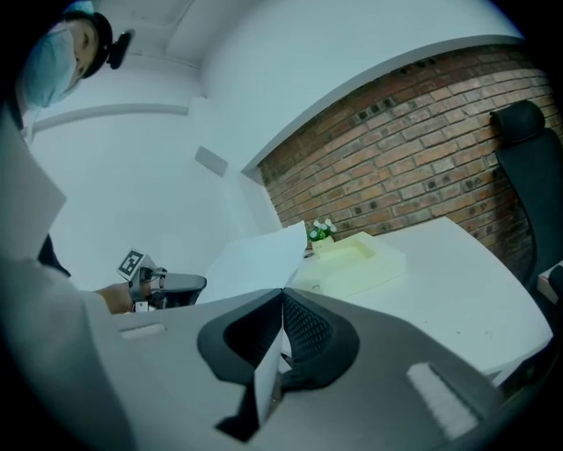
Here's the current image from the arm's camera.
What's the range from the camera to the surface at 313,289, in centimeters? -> 41.2
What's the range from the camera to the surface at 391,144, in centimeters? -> 43.3
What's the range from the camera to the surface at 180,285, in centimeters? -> 18.7
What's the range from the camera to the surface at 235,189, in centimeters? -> 81.2
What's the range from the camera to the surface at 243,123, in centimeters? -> 68.6
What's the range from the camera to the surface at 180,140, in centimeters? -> 70.5
